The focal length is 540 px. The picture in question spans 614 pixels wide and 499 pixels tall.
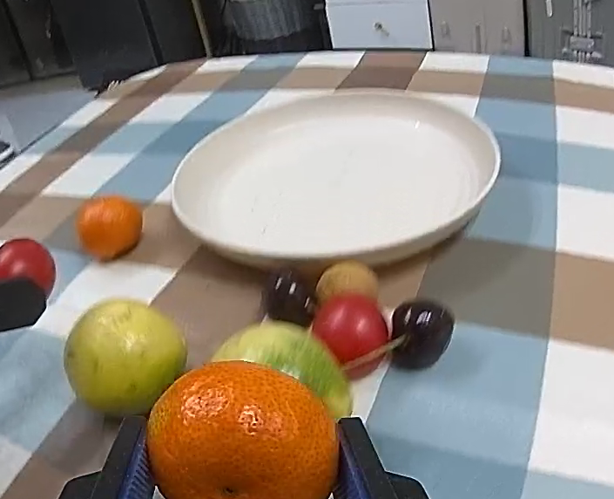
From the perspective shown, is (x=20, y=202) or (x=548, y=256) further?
(x=20, y=202)

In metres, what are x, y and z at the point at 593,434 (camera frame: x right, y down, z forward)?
(0.122, 0.073, 0.191)

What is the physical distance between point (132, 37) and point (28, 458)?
90.77 inches

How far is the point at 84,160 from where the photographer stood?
497mm

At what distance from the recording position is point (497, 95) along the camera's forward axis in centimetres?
45.9

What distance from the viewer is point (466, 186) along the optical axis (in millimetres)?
335

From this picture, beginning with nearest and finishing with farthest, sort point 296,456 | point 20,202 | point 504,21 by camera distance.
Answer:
point 296,456, point 20,202, point 504,21

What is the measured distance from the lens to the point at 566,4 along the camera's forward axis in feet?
4.737

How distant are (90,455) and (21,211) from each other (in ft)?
0.993

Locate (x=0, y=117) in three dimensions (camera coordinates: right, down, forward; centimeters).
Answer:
(-165.3, -77.0, 253.1)

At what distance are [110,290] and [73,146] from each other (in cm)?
29.5

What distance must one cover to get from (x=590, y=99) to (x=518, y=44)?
1.444 meters

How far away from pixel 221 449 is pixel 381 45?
1.945 metres

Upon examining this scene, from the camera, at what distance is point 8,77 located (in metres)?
2.838

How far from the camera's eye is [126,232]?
13.09 inches

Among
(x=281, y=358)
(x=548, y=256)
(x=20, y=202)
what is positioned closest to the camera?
(x=281, y=358)

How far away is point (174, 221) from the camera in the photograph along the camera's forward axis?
366mm

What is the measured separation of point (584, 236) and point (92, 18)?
2.455 meters

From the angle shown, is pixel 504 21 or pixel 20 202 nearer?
pixel 20 202

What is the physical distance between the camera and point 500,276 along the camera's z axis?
27.5 cm

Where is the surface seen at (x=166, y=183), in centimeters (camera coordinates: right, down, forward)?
(-11.1, -5.4, 41.8)

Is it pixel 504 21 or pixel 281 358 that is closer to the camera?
pixel 281 358

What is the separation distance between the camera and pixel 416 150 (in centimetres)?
38.0
